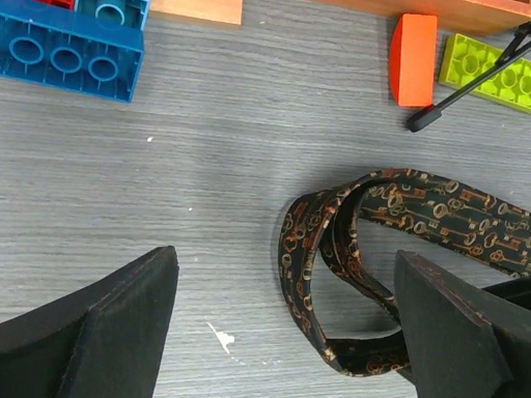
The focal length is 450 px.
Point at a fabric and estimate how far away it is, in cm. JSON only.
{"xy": [412, 201], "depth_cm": 28.8}
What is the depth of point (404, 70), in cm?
27.6
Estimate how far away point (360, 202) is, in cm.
26.5
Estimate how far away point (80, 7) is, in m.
0.207
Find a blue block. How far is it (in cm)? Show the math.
Location: (51, 47)
Endpoints: (49, 85), (70, 10)
Apparent size = sqrt((70 - 49)^2 + (85 - 10)^2) = 78 px
Real size: about 3.6 cm
Distance from the camera = focal length * real size / apparent size = 450 * 3.6 / 78 = 20.8 cm
